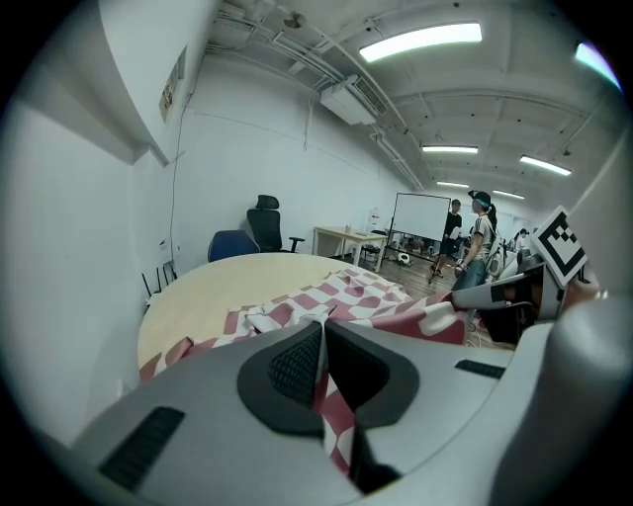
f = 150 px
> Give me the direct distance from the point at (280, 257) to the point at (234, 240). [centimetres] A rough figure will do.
approximately 56 centimetres
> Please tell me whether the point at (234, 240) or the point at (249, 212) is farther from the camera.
the point at (249, 212)
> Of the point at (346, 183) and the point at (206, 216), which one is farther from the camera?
the point at (346, 183)
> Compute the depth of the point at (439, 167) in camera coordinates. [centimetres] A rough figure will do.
approximately 425 centimetres
